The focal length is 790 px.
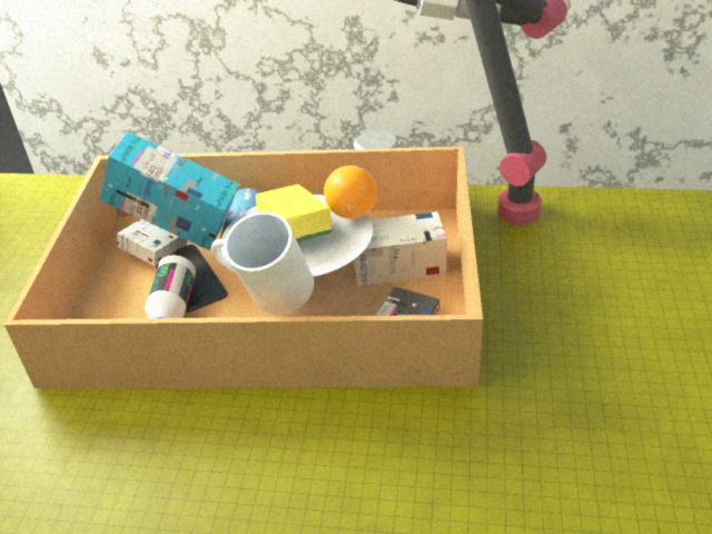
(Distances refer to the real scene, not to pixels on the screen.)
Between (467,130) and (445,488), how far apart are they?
3.078ft

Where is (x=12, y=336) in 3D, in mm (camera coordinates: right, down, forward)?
(-439, 89, 1012)

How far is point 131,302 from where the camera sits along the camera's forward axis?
1.197 meters

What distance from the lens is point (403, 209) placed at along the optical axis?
133.9 cm

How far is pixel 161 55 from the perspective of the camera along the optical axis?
64.83 inches

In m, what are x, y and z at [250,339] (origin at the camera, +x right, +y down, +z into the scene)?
(-0.133, 0.092, 0.997)

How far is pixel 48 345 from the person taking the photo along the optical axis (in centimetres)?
102.0

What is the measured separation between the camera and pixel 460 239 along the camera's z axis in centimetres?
124.9

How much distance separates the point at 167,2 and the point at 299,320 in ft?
2.935

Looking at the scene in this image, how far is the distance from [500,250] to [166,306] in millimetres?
518

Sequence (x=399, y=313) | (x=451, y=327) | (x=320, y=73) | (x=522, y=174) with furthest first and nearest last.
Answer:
(x=320, y=73) → (x=522, y=174) → (x=399, y=313) → (x=451, y=327)

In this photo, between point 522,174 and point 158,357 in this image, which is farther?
point 522,174

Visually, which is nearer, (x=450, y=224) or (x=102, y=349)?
(x=102, y=349)

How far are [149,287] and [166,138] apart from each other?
652 millimetres

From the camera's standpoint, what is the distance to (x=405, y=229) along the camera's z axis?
117.9 centimetres

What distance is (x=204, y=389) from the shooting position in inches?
41.57

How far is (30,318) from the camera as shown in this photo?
105.3cm

